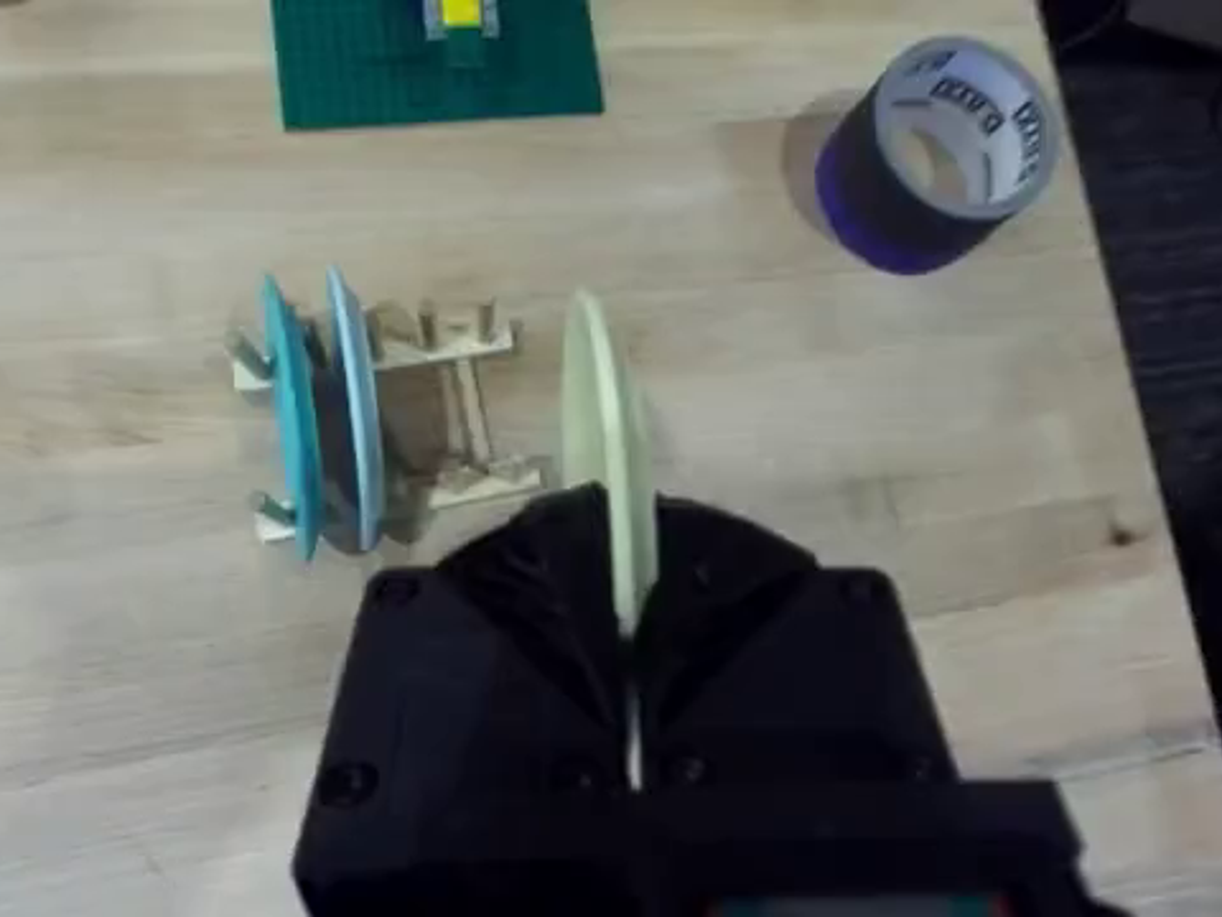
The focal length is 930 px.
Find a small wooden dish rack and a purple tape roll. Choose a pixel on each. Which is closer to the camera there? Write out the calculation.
Small wooden dish rack: at (449, 347), depth ≈ 43.8 cm
Purple tape roll: at (943, 149), depth ≈ 51.3 cm
Depths: 43.8 < 51.3
Answer: small wooden dish rack
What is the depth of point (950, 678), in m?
0.467
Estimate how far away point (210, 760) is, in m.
0.404
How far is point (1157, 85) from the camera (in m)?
1.661
